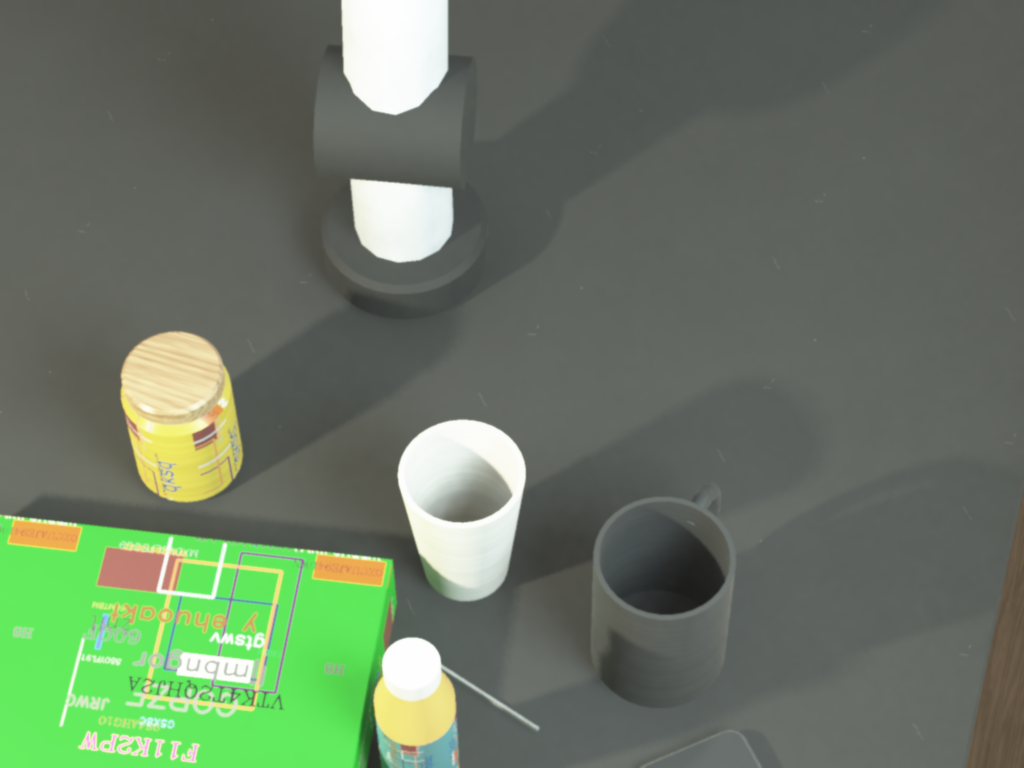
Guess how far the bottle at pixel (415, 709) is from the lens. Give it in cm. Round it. The bottle at pixel (415, 709) sits 139 cm from the camera.
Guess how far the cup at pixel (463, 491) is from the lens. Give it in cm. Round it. The cup at pixel (463, 491) sits 154 cm from the camera.
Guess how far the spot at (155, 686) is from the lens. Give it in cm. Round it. The spot at (155, 686) sits 146 cm from the camera.
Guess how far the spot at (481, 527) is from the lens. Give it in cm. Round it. The spot at (481, 527) sits 146 cm from the camera.
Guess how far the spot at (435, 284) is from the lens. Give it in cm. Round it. The spot at (435, 284) sits 163 cm from the camera.
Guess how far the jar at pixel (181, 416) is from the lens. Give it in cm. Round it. The jar at pixel (181, 416) sits 151 cm from the camera.
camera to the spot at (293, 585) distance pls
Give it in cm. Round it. By my estimate, the spot at (293, 585) is 149 cm from the camera.
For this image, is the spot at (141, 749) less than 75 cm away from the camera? no
